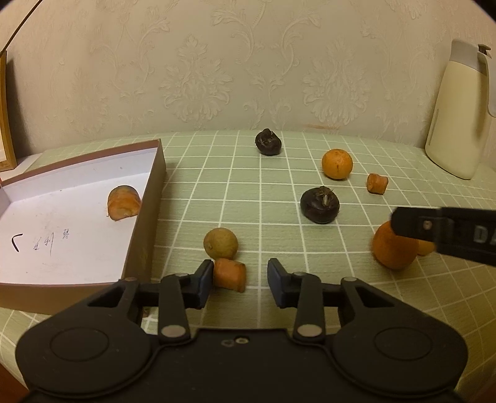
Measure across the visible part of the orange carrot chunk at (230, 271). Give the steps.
True span ≈ 1.9 cm
Edges: (227, 289), (233, 260)
Span in pixels = √((233 − 227)² + (289 − 260)²) = 30 px
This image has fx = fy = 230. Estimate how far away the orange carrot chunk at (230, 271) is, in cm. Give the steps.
Distance from the camera = focal length × true span ÷ span in pixels = 230 × 1.9 ÷ 30 = 14.6 cm
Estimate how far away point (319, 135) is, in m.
0.386
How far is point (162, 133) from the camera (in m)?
0.398
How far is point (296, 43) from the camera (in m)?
0.317
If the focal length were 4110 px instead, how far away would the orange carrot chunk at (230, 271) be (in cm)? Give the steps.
Distance from the camera = focal length × true span ÷ span in pixels = 4110 × 1.9 ÷ 30 = 260.3 cm
